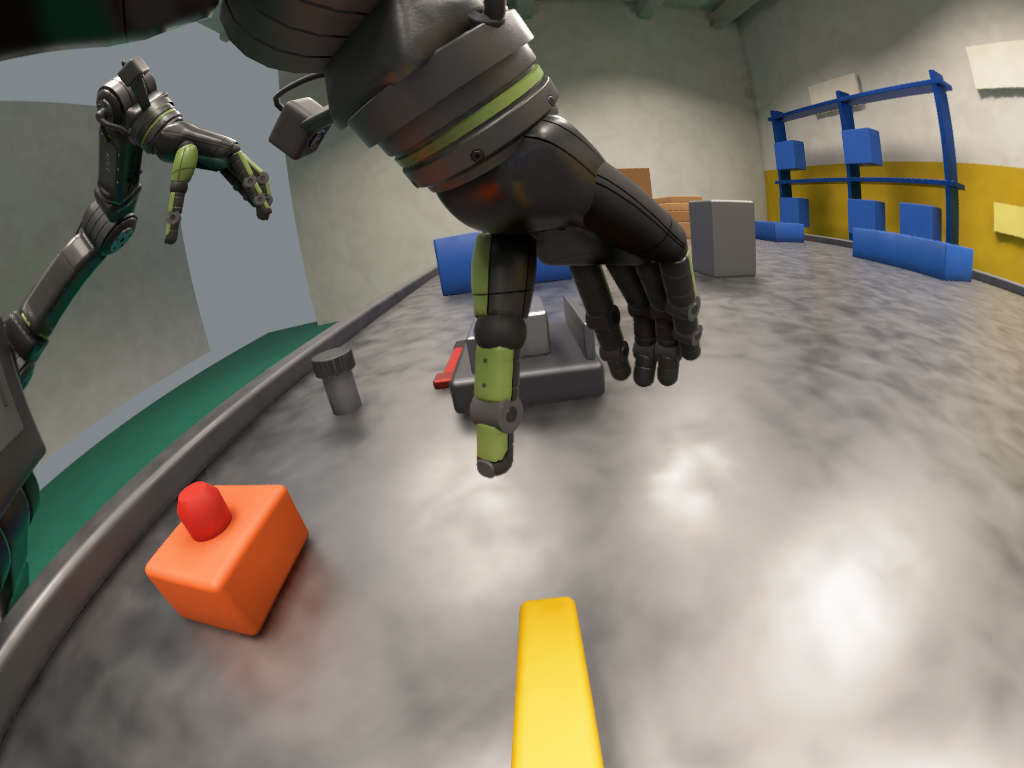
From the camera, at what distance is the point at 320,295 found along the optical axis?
6.148m

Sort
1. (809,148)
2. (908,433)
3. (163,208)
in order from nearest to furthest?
(908,433)
(809,148)
(163,208)

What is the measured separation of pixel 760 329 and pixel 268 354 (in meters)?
5.901

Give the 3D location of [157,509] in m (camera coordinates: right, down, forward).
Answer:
(-0.358, 0.127, 0.269)

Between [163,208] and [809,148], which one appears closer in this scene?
[809,148]

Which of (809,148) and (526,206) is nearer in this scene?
(526,206)

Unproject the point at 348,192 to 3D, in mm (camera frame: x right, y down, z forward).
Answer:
(-2646, -3099, 5489)

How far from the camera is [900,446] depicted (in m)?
0.222

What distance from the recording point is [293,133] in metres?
0.144

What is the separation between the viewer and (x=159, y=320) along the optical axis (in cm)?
504.0

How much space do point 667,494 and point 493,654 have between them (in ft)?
0.518

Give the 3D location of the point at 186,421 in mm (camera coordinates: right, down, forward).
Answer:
(-3210, 370, 2949)

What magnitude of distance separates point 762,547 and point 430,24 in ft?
0.915

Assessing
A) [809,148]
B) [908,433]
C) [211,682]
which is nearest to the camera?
[211,682]

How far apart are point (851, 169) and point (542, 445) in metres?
5.076

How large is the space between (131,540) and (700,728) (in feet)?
1.484

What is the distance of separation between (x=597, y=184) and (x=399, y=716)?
0.757ft

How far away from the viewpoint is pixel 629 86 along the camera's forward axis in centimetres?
482.3

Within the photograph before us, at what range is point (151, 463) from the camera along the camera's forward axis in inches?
11.75

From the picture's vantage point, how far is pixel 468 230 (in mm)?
5797

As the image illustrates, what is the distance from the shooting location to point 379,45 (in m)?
0.070

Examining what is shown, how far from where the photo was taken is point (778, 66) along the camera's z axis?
374.1 cm

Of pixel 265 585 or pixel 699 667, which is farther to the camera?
pixel 265 585
